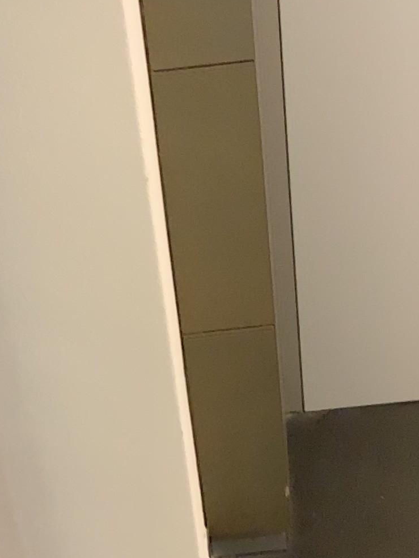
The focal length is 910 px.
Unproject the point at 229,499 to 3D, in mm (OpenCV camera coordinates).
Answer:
(43, 465, 1921)

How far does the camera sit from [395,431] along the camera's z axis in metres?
2.31

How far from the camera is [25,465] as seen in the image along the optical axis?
1.38 meters

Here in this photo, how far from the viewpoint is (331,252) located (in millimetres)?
2224

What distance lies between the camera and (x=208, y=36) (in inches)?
57.3

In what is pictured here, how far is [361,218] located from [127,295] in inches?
41.5

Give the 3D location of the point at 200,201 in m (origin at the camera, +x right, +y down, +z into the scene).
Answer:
(-0.02, -0.13, 1.58)

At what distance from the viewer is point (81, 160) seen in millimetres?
1164

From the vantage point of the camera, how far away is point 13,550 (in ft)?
4.80

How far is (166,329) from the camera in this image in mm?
1307

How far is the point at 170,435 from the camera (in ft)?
4.57

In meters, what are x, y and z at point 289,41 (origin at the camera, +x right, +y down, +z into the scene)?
(0.17, -0.52, 1.97)

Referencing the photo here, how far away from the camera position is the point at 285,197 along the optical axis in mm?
2095
